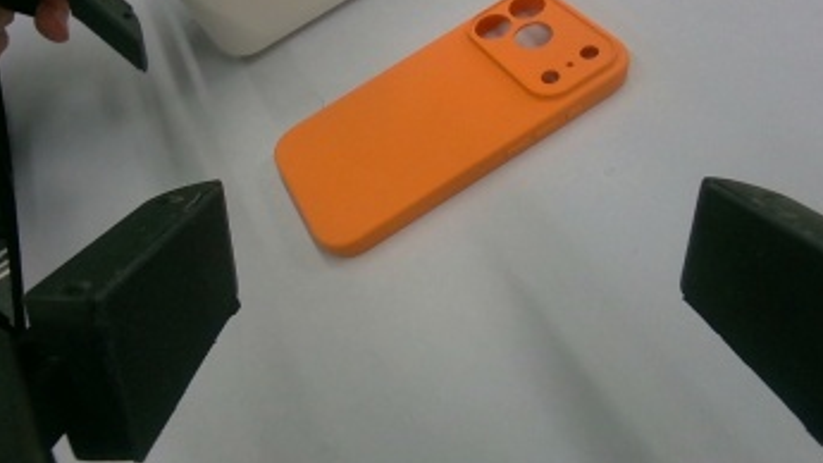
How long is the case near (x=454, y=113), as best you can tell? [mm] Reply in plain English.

Best guess, 149mm.

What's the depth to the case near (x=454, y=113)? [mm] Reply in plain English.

About 221mm from the camera.

